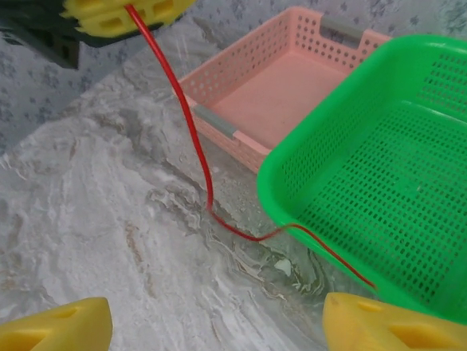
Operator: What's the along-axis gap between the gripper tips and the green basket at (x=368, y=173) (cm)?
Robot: 33.0 cm
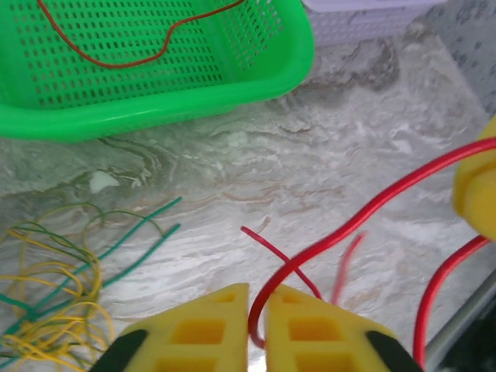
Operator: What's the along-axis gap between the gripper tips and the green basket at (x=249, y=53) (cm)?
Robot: 26.2 cm
